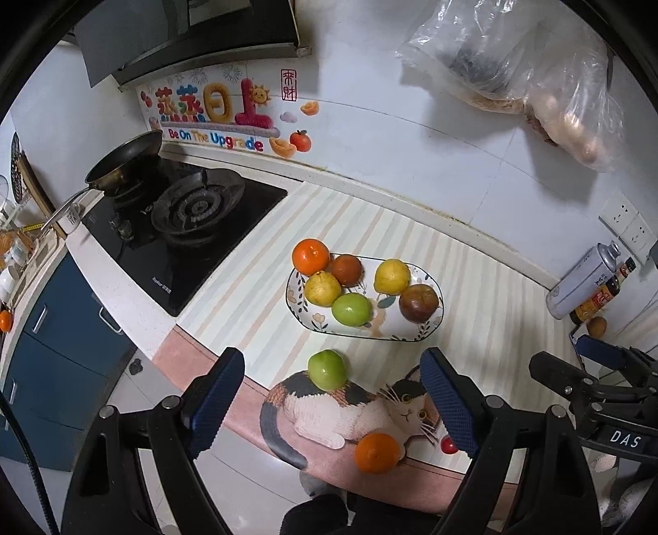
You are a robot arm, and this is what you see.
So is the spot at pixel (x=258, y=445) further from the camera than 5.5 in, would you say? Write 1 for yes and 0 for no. 1
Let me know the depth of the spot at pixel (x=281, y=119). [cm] It's roughly 51.6 cm from the lens.
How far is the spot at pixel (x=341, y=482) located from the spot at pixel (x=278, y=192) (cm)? They're about 62.4 cm apart.
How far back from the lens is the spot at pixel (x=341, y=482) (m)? 0.280 m or so.
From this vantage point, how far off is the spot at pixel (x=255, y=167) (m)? Approximately 0.668 m.
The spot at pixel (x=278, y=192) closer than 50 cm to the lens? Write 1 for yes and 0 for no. 0
